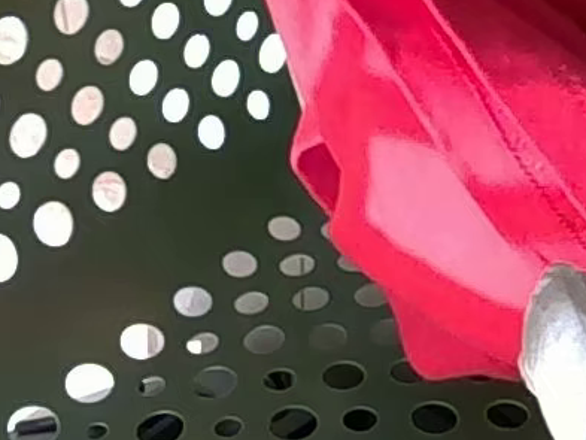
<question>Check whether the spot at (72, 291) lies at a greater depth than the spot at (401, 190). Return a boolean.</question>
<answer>true</answer>
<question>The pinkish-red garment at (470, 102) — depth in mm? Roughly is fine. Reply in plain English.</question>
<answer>Measured from the camera, the pinkish-red garment at (470, 102) is 217 millimetres away.</answer>
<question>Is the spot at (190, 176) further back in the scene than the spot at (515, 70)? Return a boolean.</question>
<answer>true</answer>
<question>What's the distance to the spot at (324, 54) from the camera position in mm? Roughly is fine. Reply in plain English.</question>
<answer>The distance between the lens and the spot at (324, 54) is 250 millimetres.</answer>
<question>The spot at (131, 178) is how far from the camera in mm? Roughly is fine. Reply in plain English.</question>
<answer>The range from the camera to the spot at (131, 178) is 429 millimetres.</answer>
